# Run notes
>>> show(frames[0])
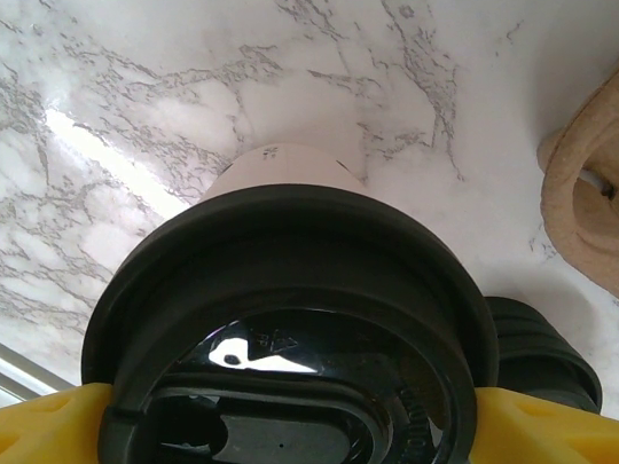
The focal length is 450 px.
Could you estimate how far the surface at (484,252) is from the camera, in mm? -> Estimated at 212 mm.
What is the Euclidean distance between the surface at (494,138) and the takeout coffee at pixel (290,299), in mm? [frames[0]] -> Close to 150 mm.
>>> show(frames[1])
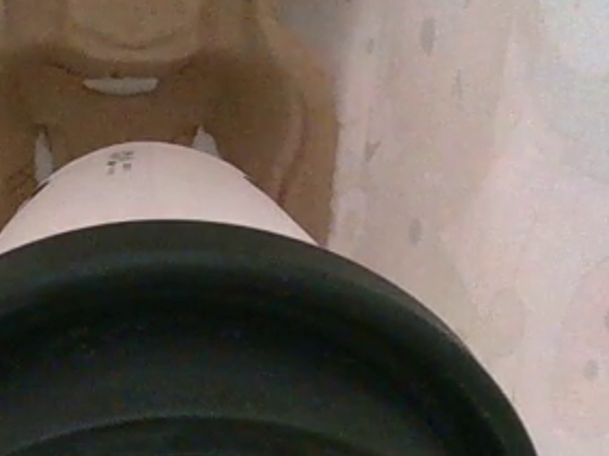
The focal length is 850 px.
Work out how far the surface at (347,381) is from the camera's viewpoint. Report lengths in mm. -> It's about 75 mm away.
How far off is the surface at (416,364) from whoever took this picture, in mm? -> 82 mm.
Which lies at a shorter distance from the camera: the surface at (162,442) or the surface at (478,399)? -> That's the surface at (162,442).
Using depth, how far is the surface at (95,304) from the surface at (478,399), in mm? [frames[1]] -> The distance is about 38 mm.
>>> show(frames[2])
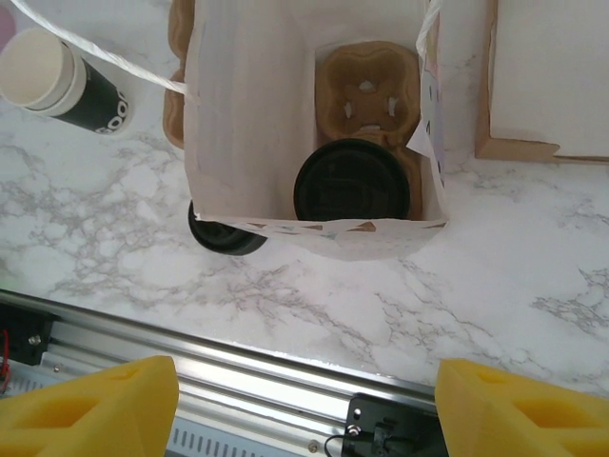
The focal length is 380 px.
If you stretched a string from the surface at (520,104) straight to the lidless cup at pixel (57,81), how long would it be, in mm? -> Somewhere around 477 mm.
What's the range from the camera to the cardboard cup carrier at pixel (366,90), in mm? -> The depth is 428 mm.
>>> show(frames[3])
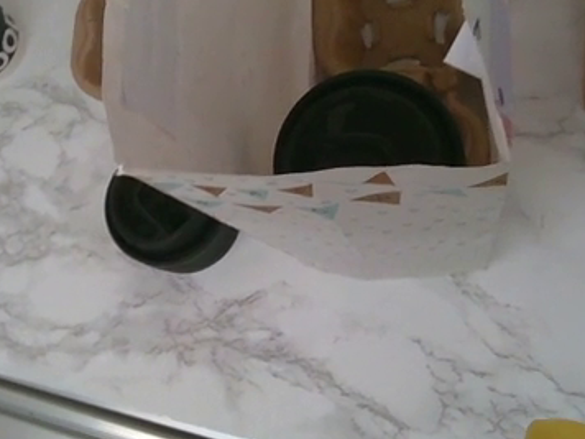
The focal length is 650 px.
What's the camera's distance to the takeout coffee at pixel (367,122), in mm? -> About 294 mm from the camera.
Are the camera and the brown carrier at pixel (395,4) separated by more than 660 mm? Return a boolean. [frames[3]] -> false
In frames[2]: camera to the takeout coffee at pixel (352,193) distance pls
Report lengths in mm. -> The camera is 277 mm from the takeout coffee at pixel (352,193).
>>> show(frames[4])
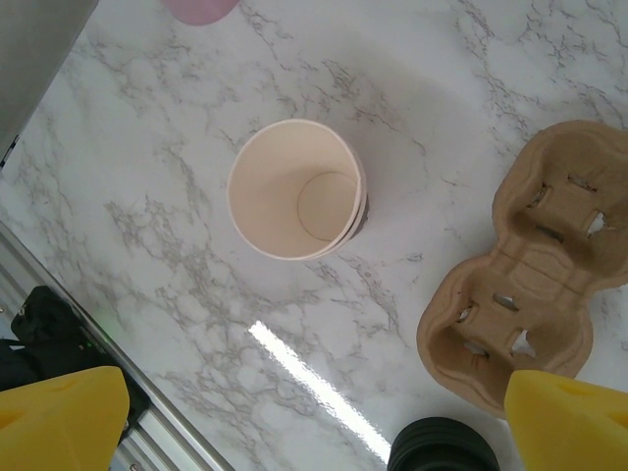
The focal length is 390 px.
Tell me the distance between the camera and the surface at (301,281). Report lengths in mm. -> About 366 mm.
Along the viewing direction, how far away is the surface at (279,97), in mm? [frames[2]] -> Depth: 308 mm.
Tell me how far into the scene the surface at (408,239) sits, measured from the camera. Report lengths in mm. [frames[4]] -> It's 340 mm away.
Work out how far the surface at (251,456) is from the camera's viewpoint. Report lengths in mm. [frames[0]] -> It's about 87 mm away.
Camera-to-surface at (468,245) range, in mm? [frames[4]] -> I'd say 326 mm.
